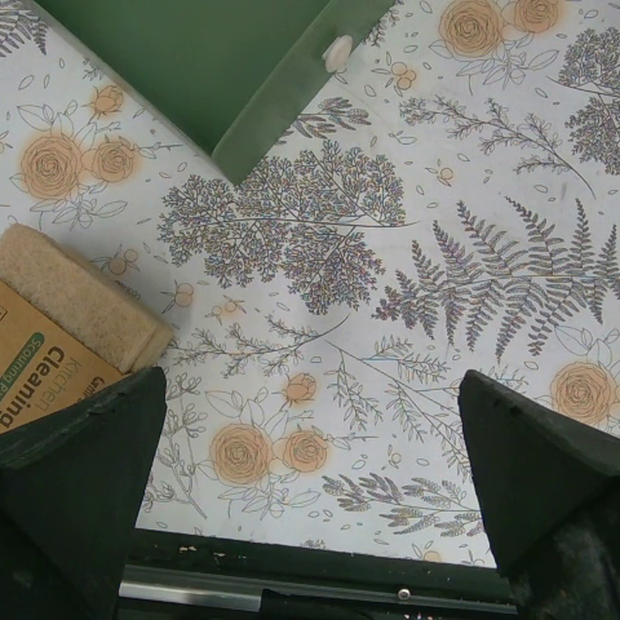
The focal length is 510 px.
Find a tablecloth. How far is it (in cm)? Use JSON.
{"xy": [417, 195], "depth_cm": 31.2}
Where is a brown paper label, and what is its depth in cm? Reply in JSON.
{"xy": [12, 370], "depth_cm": 26.5}
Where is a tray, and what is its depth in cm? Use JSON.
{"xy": [224, 65], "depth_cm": 31.6}
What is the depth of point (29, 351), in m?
0.27
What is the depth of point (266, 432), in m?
0.32
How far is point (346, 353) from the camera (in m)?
0.31
